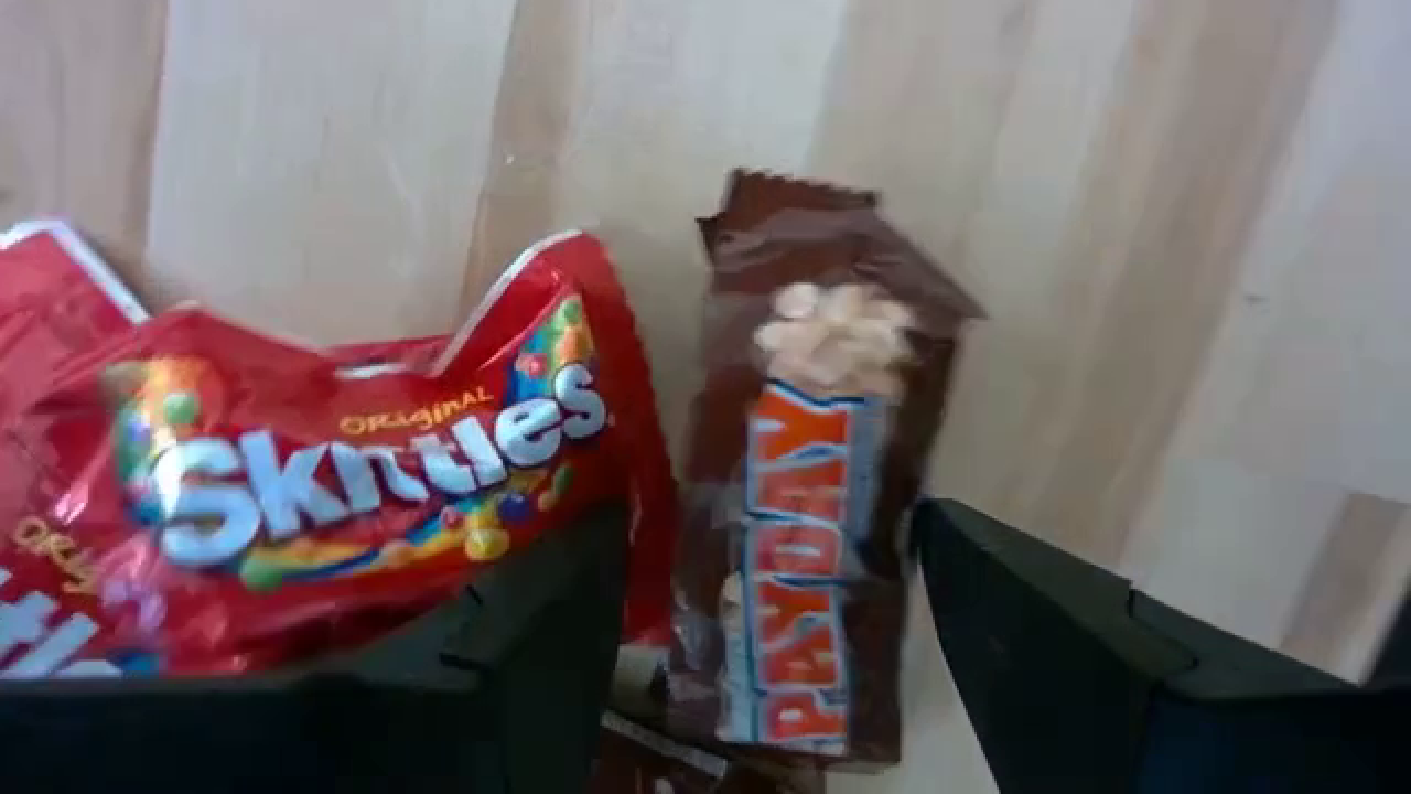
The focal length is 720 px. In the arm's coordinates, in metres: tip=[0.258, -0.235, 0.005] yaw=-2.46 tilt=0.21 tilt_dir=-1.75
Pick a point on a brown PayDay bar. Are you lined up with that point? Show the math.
Brown PayDay bar: pixel (805, 508)
Where the gripper would land: (777, 529)
Gap right in the picture ≈ 0.001 m
Gap up in the picture ≈ 0.008 m
Picture right, in the arm's axes = (cos(yaw), sin(yaw)) = (cos(-2.46), sin(-2.46)) = (-0.777, -0.630)
Picture up, in the arm's axes = (-sin(yaw), cos(yaw)) = (0.630, -0.777)
Move = gap right × picture right + gap up × picture up = 0.001 × (-0.777, -0.630) + 0.008 × (0.630, -0.777) = (0.004, -0.007) m
Goal = tip + move = (0.258, -0.235) + (0.004, -0.007) = (0.262, -0.242) m
Length of the move = √(0.004² + (-0.007)²) = 0.008 m
Lined up (within 0.02 m)? 0.008 < 0.02, so yes
